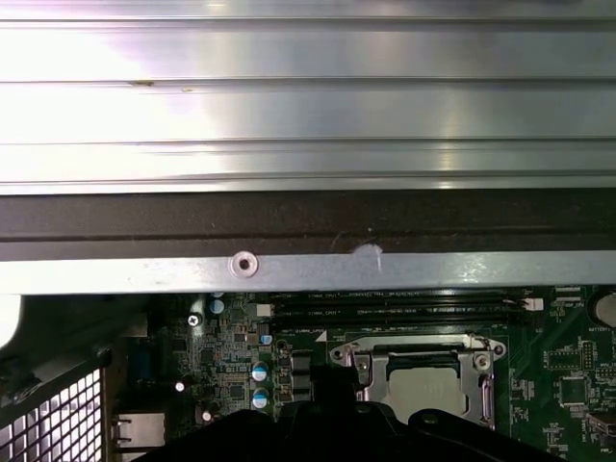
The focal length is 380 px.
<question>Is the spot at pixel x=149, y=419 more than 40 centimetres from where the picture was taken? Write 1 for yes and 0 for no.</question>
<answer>0</answer>
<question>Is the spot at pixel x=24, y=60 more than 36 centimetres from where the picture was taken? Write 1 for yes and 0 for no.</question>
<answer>0</answer>
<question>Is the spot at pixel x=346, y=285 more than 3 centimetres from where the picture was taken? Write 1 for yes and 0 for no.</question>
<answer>1</answer>
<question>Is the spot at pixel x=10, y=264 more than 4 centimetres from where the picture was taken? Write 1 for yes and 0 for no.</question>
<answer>1</answer>
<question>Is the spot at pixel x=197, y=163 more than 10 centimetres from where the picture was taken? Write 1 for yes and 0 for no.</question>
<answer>1</answer>
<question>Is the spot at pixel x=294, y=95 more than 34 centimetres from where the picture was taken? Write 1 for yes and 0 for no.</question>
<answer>0</answer>
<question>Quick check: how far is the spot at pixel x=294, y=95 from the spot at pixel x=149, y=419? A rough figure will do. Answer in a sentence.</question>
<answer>The Euclidean distance from the spot at pixel x=294, y=95 to the spot at pixel x=149, y=419 measures 20 centimetres.</answer>
